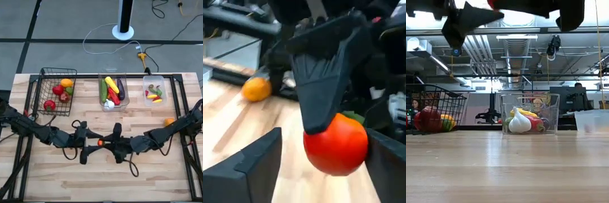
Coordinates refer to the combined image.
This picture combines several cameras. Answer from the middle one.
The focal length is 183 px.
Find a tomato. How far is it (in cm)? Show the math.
Location: (336, 143)
Edge pixels: (310, 162), (365, 131)
Size in the image = √((365 - 310)² + (162 - 131)²) = 63 px
Real size ≈ 3.3 cm
Depth = focal length × real size / size in the image = 183 × 3.3 / 63 = 9.6 cm
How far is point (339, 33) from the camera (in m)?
0.12
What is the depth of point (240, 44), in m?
4.03
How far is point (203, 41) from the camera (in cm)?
102.0
